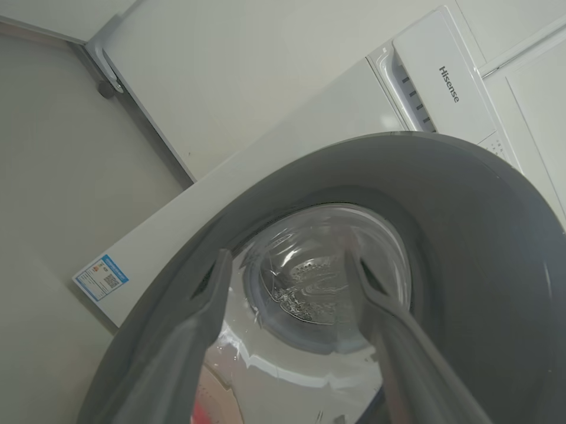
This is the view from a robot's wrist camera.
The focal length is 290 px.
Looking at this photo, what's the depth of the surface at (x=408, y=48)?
34.6 centimeters
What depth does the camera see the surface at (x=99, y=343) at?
52.0 centimeters
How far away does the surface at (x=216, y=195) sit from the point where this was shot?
40.7 centimeters
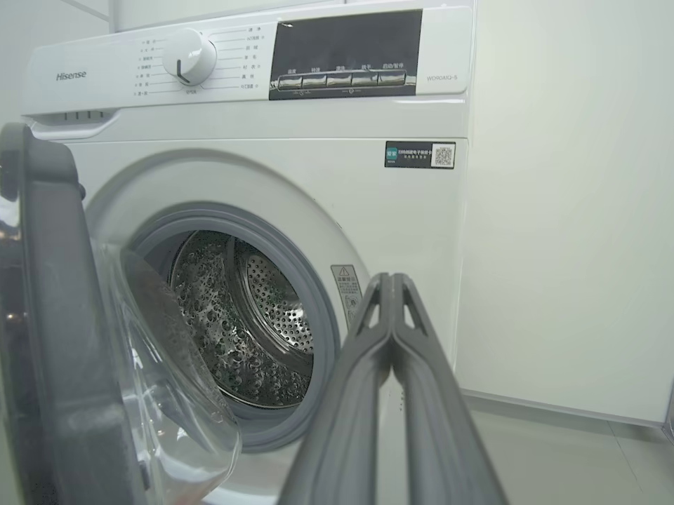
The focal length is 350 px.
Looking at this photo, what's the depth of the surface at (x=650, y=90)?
49.2 centimeters
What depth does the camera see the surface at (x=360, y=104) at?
21.0 centimeters
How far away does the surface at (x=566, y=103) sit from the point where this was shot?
54.0 centimeters
